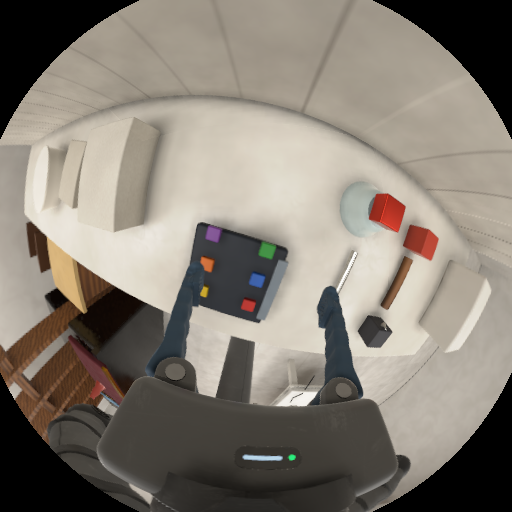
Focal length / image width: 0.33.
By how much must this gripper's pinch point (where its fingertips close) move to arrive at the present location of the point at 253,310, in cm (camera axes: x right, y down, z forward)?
(-1.3, 8.2, 17.3)

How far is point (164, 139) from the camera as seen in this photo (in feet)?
0.883

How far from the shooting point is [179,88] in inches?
7.77

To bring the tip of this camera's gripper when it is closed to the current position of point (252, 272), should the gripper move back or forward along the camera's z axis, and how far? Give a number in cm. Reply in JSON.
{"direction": "forward", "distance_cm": 13.9}

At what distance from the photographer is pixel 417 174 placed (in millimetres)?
224

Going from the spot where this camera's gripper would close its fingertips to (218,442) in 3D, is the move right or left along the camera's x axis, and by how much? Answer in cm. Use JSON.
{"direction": "left", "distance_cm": 1.8}

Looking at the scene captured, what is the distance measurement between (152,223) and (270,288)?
0.294 metres

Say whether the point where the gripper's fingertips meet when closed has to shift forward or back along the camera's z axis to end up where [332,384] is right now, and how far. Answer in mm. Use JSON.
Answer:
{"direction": "back", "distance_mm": 115}

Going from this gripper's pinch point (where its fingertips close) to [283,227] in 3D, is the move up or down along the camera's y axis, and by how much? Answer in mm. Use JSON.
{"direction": "up", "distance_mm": 87}

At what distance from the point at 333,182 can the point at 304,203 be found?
0.075 metres

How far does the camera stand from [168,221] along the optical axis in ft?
1.064

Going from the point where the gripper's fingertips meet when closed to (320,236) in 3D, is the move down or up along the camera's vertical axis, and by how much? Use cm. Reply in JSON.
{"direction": "up", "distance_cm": 7.2}

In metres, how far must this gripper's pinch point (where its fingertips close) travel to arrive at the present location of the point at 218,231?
0.156

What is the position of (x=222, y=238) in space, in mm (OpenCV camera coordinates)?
(-61, -32, 304)

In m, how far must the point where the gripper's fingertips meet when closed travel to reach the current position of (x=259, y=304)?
0.181

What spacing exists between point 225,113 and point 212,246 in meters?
0.275

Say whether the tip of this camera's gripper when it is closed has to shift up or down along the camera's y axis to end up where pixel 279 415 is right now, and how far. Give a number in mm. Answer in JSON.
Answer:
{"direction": "down", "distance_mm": 19}

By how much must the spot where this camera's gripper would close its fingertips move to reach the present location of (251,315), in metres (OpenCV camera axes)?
(-0.017, 0.096, 0.177)

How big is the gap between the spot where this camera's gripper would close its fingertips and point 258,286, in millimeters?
144

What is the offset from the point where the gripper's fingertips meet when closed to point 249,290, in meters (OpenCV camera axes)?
(-0.021, 0.036, 0.159)
